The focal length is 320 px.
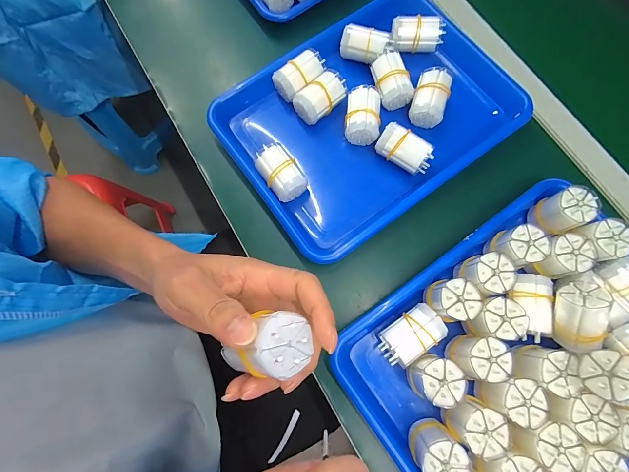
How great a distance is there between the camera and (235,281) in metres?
0.223

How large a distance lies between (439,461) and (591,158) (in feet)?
1.251

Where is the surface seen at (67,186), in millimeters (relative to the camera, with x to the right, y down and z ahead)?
(-260, -53, 340)

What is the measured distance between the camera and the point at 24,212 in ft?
0.994

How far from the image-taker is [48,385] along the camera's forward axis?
228 mm

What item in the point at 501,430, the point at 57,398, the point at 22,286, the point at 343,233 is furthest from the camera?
the point at 343,233

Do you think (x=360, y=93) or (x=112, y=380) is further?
(x=360, y=93)

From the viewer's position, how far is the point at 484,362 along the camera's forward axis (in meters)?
0.281

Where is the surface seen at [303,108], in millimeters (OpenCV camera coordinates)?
(-14, -151, 382)

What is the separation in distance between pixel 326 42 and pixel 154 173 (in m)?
1.036

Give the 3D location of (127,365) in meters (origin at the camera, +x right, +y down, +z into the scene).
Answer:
(-0.181, 0.125, 0.312)

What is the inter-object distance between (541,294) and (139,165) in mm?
1282

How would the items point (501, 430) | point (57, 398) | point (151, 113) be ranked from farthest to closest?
point (151, 113)
point (501, 430)
point (57, 398)

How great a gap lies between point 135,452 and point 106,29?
84.0 cm

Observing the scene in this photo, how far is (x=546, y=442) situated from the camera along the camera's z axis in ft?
0.875

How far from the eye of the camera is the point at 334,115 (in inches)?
16.27

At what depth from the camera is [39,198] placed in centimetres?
32.1

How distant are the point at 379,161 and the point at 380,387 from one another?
25.6cm

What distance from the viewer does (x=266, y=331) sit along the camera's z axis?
19.0 cm

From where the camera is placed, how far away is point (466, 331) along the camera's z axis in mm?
326

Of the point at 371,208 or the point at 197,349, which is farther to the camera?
the point at 197,349

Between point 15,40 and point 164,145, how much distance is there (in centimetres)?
48.7

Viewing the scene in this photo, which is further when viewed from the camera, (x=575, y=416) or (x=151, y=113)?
(x=151, y=113)
